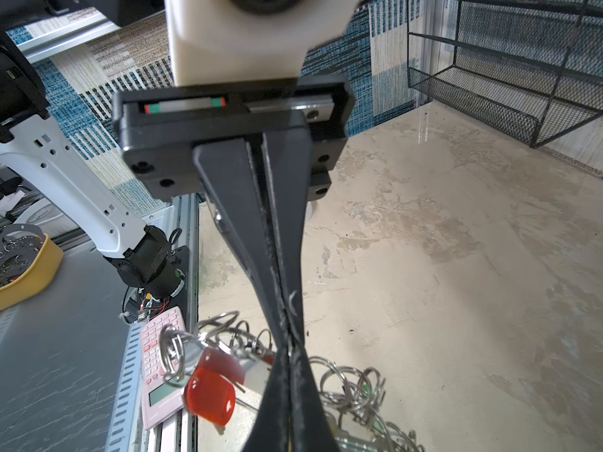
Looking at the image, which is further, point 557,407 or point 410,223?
point 410,223

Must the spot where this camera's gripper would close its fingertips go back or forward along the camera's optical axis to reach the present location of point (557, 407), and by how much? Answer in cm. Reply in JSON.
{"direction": "forward", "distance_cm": 18.0}

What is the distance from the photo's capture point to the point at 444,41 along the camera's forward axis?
0.574 metres

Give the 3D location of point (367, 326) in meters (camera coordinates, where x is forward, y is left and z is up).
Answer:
(0.372, -0.093, -0.135)

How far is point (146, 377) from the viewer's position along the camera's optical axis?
38.1 cm

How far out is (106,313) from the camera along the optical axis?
509 millimetres

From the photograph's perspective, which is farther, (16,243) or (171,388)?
(16,243)

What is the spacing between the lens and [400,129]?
2.196ft

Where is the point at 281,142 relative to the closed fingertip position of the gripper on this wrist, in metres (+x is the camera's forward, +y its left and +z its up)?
(0.004, 0.002, 0.080)

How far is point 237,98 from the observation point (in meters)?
0.101

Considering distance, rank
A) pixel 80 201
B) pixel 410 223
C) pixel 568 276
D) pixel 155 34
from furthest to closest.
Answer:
pixel 155 34, pixel 410 223, pixel 568 276, pixel 80 201

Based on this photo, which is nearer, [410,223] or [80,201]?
[80,201]

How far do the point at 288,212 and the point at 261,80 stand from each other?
2.19 inches

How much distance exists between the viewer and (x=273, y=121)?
99mm

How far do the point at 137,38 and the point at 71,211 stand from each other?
0.381 meters

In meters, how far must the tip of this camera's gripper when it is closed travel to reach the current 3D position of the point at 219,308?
0.395

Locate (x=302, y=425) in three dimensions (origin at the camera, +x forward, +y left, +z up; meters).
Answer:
(0.063, 0.000, -0.046)

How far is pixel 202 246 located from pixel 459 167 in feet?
1.877

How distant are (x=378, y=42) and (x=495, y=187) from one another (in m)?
0.438

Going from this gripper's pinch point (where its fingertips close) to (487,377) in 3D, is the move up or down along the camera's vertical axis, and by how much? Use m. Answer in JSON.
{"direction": "down", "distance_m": 0.113}

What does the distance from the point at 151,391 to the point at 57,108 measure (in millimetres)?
586

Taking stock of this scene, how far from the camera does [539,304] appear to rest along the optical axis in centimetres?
33.9

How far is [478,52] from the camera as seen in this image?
567 mm

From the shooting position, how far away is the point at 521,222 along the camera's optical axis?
1.372 feet

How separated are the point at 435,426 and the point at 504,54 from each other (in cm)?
62.9

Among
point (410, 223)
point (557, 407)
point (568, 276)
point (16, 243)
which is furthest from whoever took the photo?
point (16, 243)

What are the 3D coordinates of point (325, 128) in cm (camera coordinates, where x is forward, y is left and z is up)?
(13.0, -1.2, 4.6)
